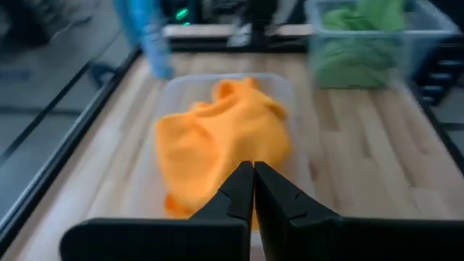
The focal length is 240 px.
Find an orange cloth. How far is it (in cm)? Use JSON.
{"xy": [229, 131], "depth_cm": 24.8}
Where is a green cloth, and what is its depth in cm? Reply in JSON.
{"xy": [357, 59], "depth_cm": 50.9}
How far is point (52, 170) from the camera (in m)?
0.43
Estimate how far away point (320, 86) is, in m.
0.58
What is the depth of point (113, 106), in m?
0.57
